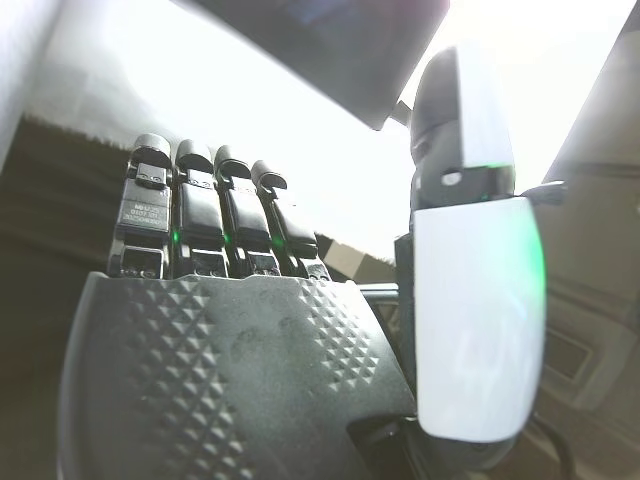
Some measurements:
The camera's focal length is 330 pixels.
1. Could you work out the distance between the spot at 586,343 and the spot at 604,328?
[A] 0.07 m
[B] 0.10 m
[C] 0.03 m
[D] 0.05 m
[B] 0.10 m
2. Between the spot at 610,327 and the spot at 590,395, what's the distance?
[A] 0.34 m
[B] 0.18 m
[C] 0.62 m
[A] 0.34 m
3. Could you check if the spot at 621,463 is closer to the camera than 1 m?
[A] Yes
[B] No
[B] No
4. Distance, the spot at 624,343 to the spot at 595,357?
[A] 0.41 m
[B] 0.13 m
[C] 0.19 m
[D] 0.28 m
[B] 0.13 m
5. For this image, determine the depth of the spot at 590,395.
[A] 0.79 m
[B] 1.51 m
[B] 1.51 m
